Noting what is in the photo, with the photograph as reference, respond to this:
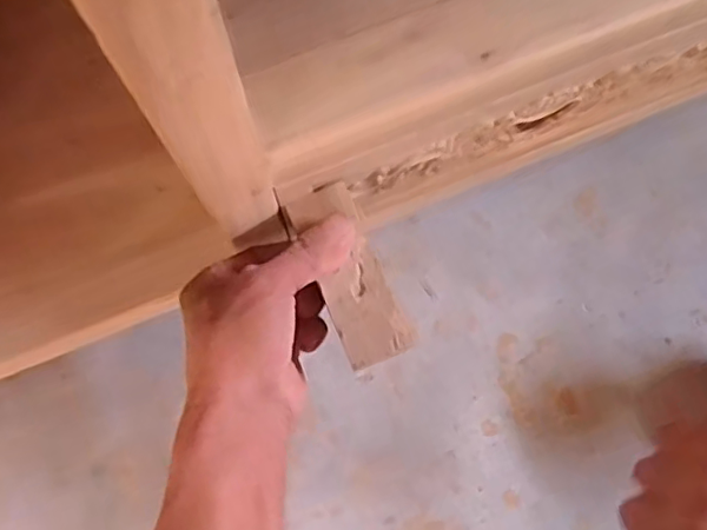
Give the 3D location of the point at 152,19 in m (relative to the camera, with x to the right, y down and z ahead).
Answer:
(-0.058, -0.070, 0.189)

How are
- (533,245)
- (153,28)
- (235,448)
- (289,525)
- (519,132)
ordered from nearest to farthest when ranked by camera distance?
(153,28)
(235,448)
(519,132)
(289,525)
(533,245)

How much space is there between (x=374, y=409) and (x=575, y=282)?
0.204m

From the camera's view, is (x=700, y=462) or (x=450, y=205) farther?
(x=450, y=205)

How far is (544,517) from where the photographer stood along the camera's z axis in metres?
0.526

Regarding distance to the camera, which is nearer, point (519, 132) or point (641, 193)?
point (519, 132)

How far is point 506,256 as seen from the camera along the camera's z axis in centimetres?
56.9

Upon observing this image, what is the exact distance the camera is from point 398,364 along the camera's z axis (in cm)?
54.8

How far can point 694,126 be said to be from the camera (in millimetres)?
600

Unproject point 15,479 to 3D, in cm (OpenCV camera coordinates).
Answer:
(-27.3, 17.4, 53.2)

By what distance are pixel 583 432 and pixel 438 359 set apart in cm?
13.1

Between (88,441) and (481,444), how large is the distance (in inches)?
12.52

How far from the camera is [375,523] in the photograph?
0.512 m

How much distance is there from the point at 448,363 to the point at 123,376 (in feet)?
0.892

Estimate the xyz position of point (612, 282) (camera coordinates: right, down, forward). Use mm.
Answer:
(223, 15, 571)

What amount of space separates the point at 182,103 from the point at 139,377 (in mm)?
376

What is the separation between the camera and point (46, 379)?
559mm

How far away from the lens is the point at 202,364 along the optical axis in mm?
334

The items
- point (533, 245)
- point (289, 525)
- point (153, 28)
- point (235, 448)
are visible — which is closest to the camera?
point (153, 28)

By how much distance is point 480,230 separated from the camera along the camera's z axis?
0.572m

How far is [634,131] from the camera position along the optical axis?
591mm

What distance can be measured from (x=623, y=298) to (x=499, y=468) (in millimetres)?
181

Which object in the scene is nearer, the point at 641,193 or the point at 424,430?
the point at 424,430
